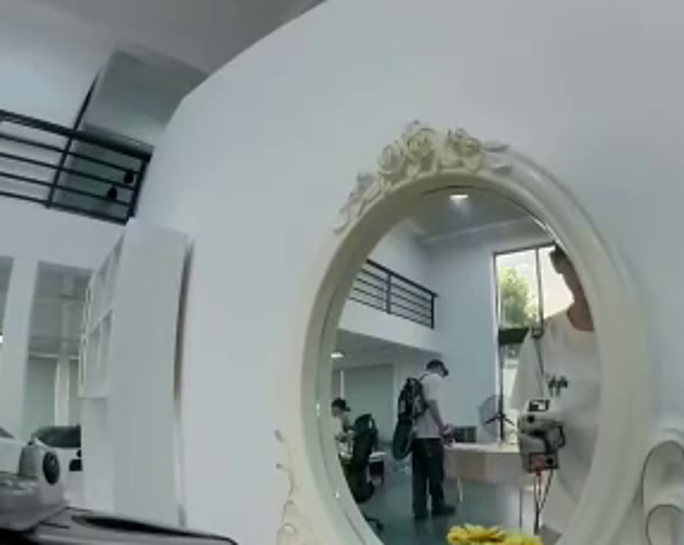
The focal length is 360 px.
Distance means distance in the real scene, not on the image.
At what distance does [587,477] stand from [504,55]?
623mm

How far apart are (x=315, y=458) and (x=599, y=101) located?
26.23 inches

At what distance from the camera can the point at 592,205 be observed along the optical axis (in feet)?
1.17

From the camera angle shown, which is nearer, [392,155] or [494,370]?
[494,370]

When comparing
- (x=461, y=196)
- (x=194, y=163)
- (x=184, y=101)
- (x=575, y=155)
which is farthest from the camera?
(x=184, y=101)

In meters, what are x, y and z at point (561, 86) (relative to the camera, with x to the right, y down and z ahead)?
(0.278, -0.279, 0.439)

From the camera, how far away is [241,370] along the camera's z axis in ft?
2.95

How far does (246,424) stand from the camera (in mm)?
835

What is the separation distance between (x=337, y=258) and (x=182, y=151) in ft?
6.37

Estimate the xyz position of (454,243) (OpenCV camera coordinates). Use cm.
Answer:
(15.0, -4.4, 49.0)

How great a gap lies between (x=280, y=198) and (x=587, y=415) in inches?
32.52

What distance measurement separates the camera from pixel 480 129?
1.680 ft

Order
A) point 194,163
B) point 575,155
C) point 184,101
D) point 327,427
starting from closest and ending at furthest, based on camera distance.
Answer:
point 575,155
point 327,427
point 194,163
point 184,101

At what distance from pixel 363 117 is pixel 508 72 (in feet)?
1.01

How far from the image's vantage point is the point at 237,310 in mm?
992

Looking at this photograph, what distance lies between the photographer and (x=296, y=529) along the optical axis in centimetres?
52.7

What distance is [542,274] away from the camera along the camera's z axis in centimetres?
37.7

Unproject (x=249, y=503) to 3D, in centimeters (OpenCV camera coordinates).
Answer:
(-25.8, 53.5, 77.7)

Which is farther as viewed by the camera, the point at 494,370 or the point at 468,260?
the point at 468,260

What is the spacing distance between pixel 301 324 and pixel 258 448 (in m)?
0.36

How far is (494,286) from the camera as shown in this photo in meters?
0.43

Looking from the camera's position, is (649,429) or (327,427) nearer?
(649,429)

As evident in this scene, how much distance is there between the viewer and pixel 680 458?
189 mm
